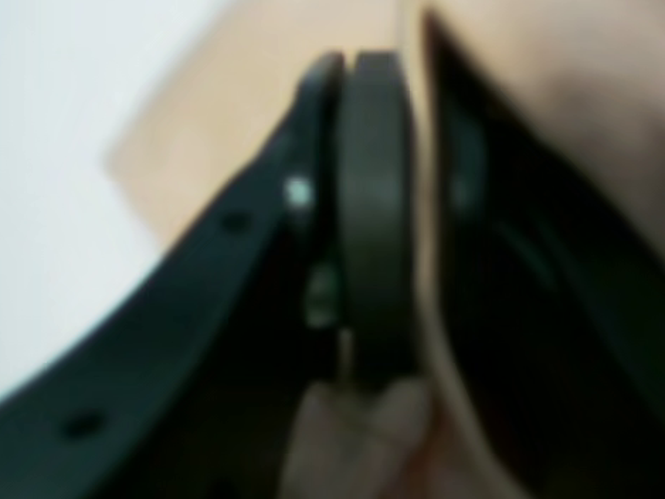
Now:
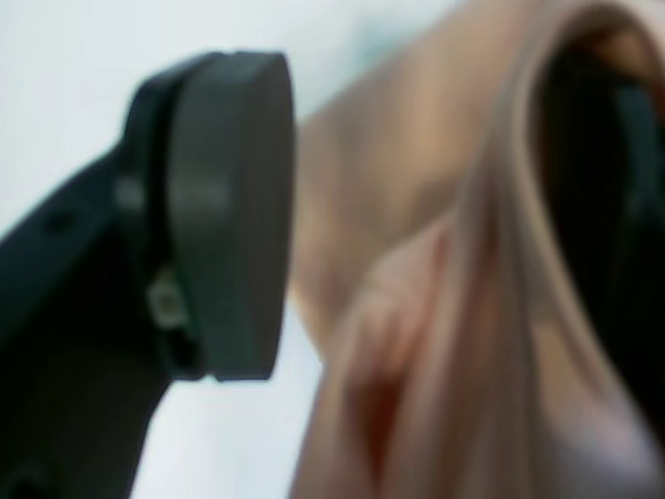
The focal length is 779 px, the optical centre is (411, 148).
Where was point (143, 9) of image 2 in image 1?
[14, 76]
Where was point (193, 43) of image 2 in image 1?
[53, 90]
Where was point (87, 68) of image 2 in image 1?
out of view
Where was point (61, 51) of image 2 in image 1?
out of view
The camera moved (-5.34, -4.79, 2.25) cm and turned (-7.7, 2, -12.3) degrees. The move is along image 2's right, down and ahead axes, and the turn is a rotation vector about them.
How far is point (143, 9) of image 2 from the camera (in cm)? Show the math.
In image 1: (14, 76)
Lens distortion: small
With the camera's turn undone = (14, 76) rotated by (7.7, -2, 12.3) degrees = (4, -124)
Shift in x = 4 - 143 = -139 px
Pixels from centre = 4 - 411 = -407 px
Depth = (focal length * move right - pixels from centre * move ahead) / shift = (779 * (-5.34) - (-407) * 2.25) / (-139) = (-4159.86 - (-915.75)) / (-139) = -3244.11 / (-139) = 23.3 cm
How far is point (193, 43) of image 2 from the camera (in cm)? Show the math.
In image 1: (53, 90)
Lens distortion: small
With the camera's turn undone = (53, 90) rotated by (7.7, -2, 12.3) degrees = (43, -100)
Shift in x = 43 - 193 = -150 px
Pixels from centre = 43 - 411 = -368 px
Depth = (focal length * move right - pixels from centre * move ahead) / shift = (779 * (-5.34) - (-368) * 2.25) / (-150) = (-4159.86 - (-828)) / (-150) = -3331.86 / (-150) = 22.2 cm
